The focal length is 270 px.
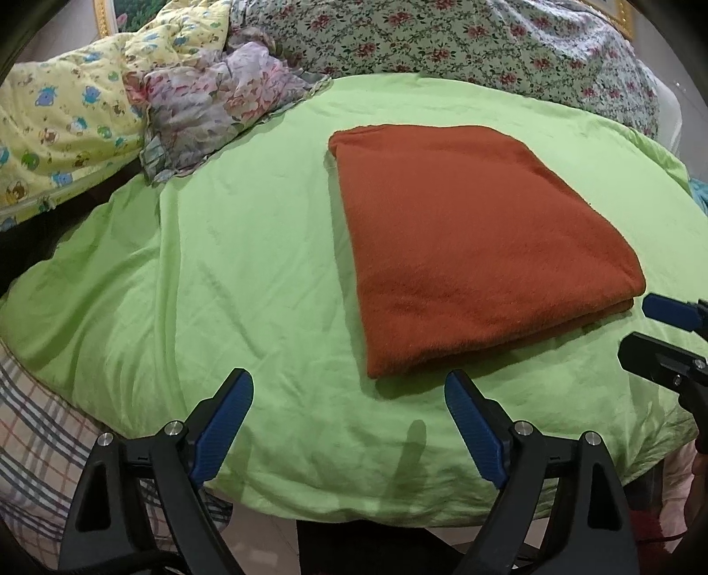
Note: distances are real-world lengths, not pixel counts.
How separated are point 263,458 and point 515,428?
14.5cm

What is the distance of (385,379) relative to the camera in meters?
0.156

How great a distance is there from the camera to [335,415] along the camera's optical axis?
0.486ft

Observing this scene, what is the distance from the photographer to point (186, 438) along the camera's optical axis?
0.064 meters

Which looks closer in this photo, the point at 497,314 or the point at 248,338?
the point at 497,314

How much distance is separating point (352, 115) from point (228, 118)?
23.7cm

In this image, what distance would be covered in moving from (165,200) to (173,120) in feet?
0.661

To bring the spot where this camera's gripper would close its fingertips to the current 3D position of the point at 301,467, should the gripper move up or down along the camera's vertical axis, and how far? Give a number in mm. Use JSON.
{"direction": "down", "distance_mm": 71}

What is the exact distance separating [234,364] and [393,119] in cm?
47.1

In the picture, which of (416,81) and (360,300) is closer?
(360,300)

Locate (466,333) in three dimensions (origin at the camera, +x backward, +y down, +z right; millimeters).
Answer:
(-134, 21, 62)

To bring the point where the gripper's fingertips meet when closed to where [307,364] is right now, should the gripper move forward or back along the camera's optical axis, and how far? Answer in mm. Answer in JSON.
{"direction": "forward", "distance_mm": 36}

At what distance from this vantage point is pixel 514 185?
8.12 inches

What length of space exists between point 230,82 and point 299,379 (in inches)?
21.53

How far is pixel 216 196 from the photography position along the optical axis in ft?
1.012

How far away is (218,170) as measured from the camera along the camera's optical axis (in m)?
0.362

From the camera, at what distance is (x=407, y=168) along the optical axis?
9.30 inches

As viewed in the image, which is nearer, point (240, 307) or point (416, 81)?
point (240, 307)

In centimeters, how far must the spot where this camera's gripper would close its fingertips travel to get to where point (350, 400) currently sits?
3.5

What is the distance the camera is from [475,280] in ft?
0.485

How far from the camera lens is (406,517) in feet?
0.414

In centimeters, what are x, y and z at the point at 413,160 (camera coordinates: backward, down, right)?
(-24.9, -13.7, 6.5)

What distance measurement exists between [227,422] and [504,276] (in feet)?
0.538

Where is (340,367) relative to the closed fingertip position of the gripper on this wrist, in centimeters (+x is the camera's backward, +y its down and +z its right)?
(-3.3, 1.0, -0.5)

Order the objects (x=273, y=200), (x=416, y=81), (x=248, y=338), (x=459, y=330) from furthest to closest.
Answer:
(x=416, y=81)
(x=273, y=200)
(x=248, y=338)
(x=459, y=330)

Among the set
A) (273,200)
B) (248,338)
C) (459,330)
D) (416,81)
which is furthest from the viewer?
(416,81)

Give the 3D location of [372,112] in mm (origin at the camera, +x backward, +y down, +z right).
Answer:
(-437, -351, 44)
